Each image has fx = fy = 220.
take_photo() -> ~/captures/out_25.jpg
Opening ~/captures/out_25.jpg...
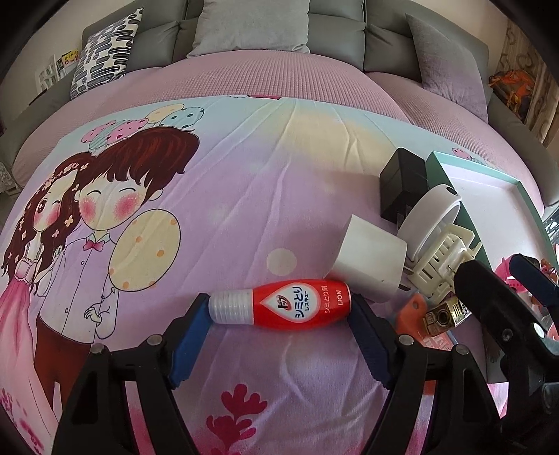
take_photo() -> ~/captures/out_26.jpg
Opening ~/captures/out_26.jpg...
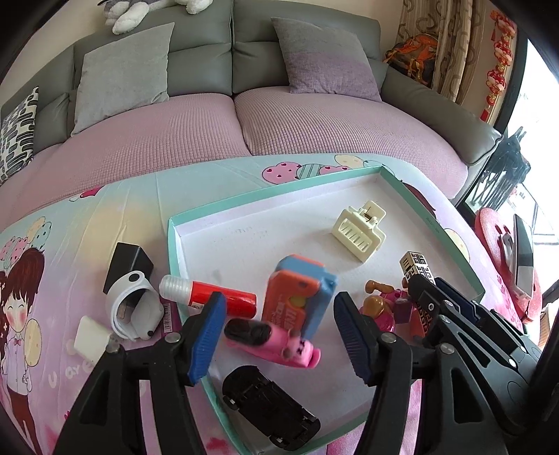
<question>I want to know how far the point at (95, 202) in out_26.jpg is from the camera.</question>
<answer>It's 23.7 cm away.</answer>
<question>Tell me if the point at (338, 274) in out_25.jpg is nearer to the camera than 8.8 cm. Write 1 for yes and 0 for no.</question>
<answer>0</answer>
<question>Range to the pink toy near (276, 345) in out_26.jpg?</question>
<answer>Maybe 12.1 cm.</answer>
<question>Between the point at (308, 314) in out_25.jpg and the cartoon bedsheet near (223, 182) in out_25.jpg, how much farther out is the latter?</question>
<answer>About 6.1 cm further away.</answer>
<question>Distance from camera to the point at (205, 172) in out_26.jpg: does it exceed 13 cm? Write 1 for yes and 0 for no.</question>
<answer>1</answer>
